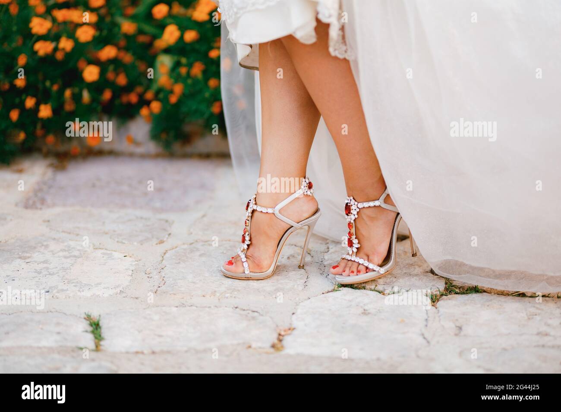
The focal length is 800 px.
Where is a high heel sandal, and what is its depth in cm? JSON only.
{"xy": [282, 240], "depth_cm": 154.5}
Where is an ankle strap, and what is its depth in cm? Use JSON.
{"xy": [284, 203], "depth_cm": 152.9}
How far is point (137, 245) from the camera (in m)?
1.708
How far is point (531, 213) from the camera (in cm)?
142.2
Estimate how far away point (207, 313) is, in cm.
137.7
